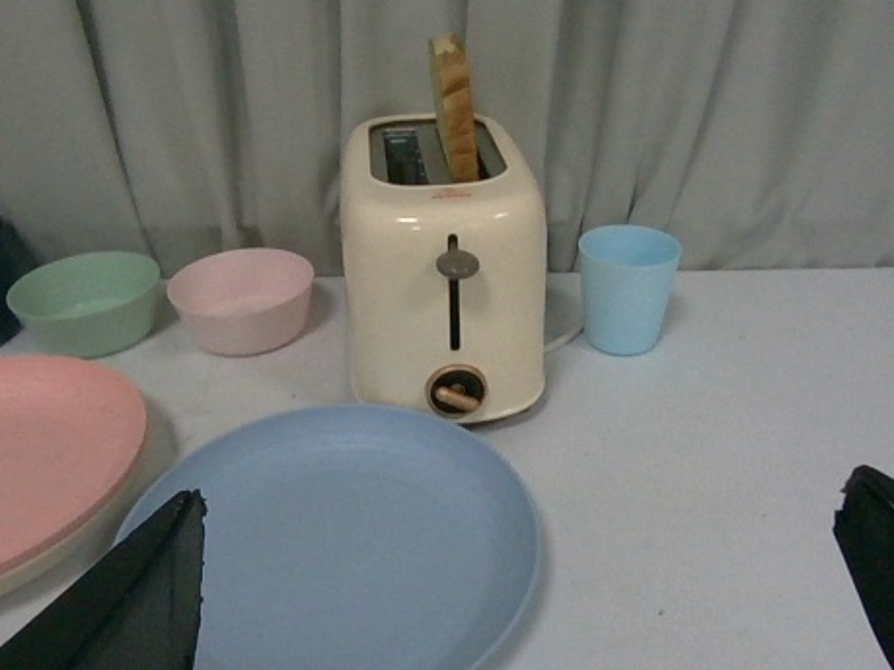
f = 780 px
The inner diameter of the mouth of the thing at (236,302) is 11 cm.
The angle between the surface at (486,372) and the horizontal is 83°.
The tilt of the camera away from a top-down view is 59°.
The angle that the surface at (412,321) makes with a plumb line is 3°.
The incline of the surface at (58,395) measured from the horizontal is 37°.
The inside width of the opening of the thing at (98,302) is 11 cm.
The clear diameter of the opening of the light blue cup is 7 cm.
